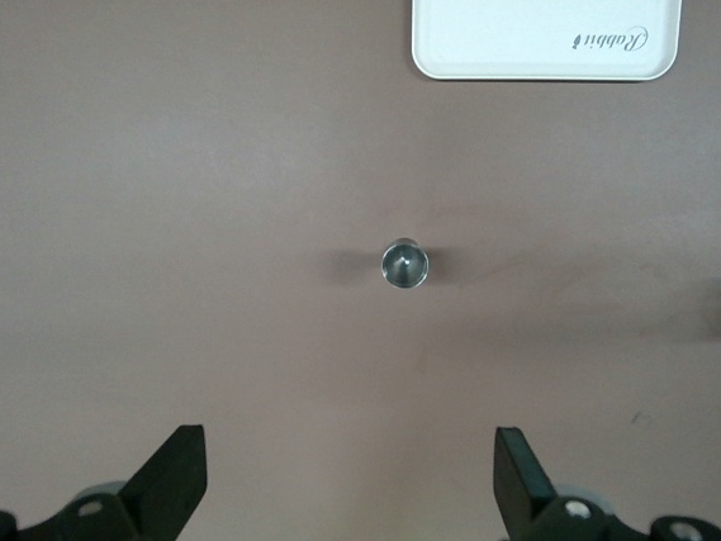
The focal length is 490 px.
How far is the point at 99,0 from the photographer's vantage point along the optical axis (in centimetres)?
58.9

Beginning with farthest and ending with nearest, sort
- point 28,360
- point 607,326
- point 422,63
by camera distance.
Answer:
point 28,360 > point 607,326 > point 422,63

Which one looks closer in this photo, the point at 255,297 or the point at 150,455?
the point at 255,297

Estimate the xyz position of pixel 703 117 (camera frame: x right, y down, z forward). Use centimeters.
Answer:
(41.2, -18.4, 56.8)

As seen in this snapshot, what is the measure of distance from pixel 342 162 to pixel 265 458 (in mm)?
404

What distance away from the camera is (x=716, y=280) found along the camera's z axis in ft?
1.955

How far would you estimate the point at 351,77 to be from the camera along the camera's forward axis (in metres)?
0.586

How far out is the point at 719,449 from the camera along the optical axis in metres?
0.628

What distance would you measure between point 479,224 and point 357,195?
154 millimetres

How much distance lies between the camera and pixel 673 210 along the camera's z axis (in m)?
0.586

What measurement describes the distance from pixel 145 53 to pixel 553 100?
49.2 cm

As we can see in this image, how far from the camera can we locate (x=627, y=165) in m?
0.582

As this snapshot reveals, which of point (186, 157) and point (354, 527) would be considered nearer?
point (186, 157)

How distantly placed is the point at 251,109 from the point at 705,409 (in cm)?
69.6

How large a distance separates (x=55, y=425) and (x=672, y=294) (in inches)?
32.60

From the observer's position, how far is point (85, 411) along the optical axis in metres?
0.668

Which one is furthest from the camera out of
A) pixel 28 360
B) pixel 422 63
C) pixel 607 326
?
pixel 28 360

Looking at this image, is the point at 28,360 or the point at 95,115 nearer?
the point at 95,115

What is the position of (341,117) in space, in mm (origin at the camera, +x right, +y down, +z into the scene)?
(-23, -185, 593)

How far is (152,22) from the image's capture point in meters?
0.589

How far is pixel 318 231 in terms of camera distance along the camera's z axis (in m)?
0.615

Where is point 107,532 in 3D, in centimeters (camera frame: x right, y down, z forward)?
(-5.1, 5.3, 10.0)

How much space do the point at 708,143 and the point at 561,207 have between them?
0.624 ft
